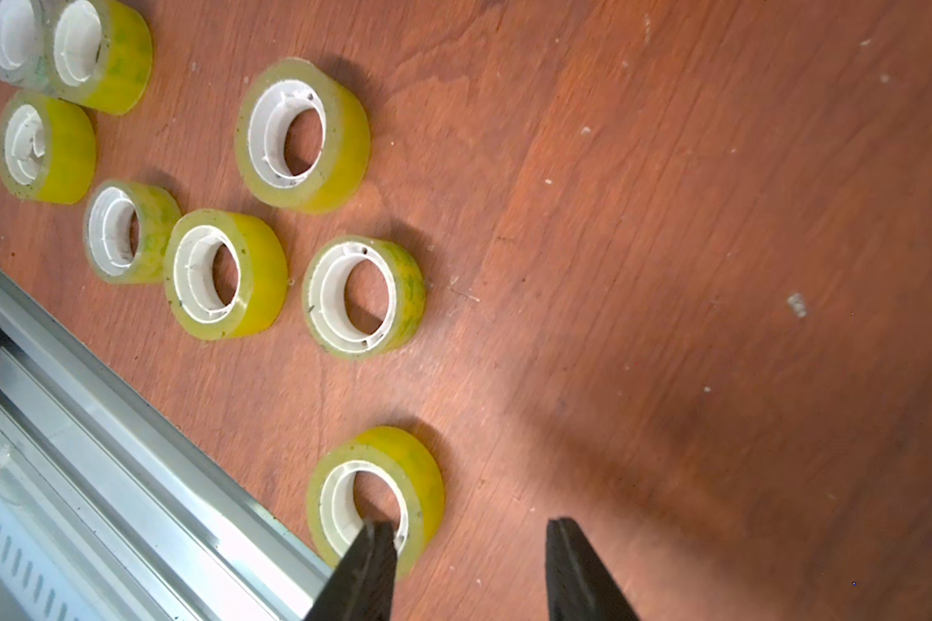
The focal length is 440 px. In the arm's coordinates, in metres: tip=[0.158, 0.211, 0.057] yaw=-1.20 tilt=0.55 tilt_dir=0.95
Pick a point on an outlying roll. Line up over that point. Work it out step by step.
Outlying roll: at (419, 478)
Where the gripper would land: (531, 466)
Error right in the picture ≈ -0.035 m
Error up in the picture ≈ -0.005 m
Picture right, in the arm's axes = (cos(yaw), sin(yaw)) = (cos(-1.20), sin(-1.20)) = (0.362, -0.932)
Picture up, in the arm's axes = (-sin(yaw), cos(yaw)) = (0.932, 0.362)
Move = error right × picture right + error up × picture up = -0.035 × (0.362, -0.932) + (-0.005) × (0.932, 0.362) = (-0.017, 0.031) m
Target = tip + move = (0.158, 0.211) + (-0.017, 0.031) = (0.141, 0.242) m
Length of the move = √((-0.017)² + 0.031²) = 0.035 m
Lined up already (within 0.02 m)? 0.035 ≥ 0.02, so no
